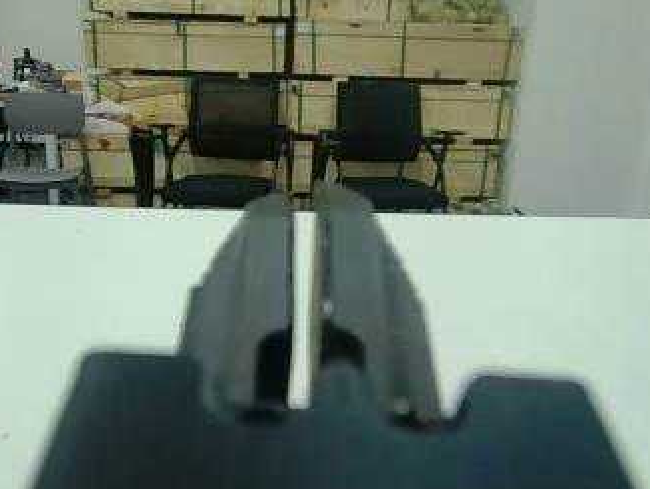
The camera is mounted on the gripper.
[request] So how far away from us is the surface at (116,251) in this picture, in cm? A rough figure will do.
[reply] Approximately 50 centimetres.
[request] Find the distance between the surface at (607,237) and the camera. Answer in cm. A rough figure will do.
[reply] Approximately 61 centimetres.
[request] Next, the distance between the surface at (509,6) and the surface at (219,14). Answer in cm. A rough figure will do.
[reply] Approximately 141 centimetres.
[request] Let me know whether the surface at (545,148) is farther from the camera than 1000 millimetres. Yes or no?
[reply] Yes.
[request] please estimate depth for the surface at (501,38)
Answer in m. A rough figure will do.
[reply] Approximately 2.78 metres.
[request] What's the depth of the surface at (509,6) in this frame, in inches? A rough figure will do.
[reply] Approximately 112 inches.
